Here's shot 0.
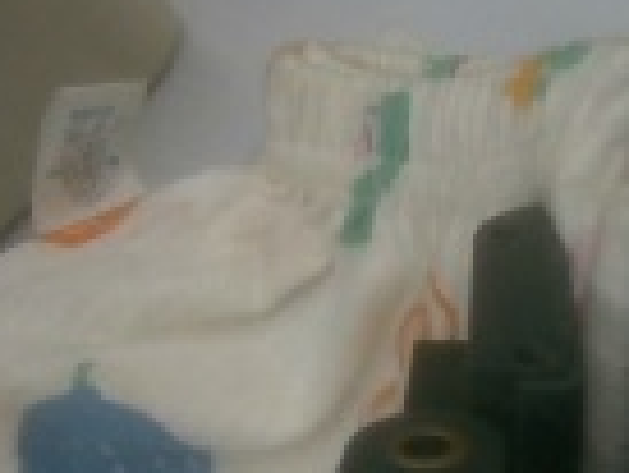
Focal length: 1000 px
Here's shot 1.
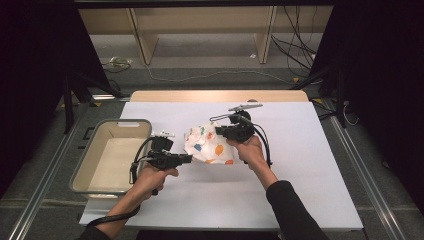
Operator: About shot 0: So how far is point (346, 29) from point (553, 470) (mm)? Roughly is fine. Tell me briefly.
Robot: About 258 mm.
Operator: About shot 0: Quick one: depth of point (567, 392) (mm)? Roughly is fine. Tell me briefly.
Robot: Looks like 75 mm.
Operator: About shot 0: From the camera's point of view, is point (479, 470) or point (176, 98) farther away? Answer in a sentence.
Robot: Point (176, 98), it's more distant.
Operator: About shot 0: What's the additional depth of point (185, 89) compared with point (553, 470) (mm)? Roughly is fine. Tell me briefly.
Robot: Close to 261 mm.
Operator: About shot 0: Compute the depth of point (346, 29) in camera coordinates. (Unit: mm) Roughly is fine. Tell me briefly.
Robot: 320 mm, roughly.
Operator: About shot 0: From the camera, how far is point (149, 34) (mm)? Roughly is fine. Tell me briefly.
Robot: 334 mm from the camera.
